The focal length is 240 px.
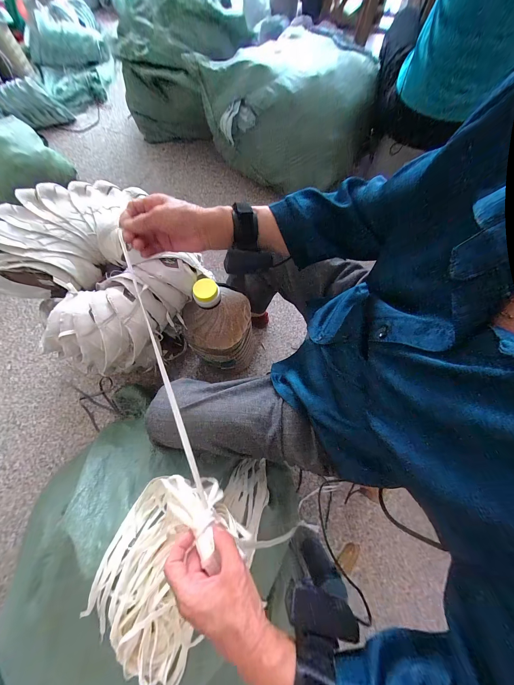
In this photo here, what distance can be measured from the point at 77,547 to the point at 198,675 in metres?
0.267

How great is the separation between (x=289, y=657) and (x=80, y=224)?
30.98 inches

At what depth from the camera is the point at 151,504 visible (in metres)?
0.437

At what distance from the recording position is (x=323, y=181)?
3.469ft

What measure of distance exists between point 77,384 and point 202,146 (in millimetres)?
1085

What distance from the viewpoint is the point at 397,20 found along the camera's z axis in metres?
0.963

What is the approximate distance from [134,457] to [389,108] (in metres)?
1.462

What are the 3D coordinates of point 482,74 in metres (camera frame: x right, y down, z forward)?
(0.704, -0.839, 0.758)

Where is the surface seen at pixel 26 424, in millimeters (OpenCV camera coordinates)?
(-788, 281, 829)

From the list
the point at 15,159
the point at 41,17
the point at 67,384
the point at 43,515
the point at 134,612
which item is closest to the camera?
the point at 134,612

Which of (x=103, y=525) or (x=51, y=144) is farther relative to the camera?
(x=51, y=144)

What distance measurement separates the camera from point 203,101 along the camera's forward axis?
0.993m

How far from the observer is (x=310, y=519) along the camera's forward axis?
0.748m

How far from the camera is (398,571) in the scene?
0.719m

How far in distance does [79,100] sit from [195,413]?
1.857 metres

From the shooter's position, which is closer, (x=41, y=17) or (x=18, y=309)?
(x=18, y=309)

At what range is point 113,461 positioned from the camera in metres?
0.521

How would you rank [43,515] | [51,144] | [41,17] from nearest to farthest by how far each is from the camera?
[43,515], [51,144], [41,17]

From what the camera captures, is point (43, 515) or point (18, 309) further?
point (18, 309)

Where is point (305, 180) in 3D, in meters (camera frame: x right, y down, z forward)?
(0.206, -0.688, 1.033)

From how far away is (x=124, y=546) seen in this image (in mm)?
403

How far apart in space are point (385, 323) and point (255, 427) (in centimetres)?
27.6

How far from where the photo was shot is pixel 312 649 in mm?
230
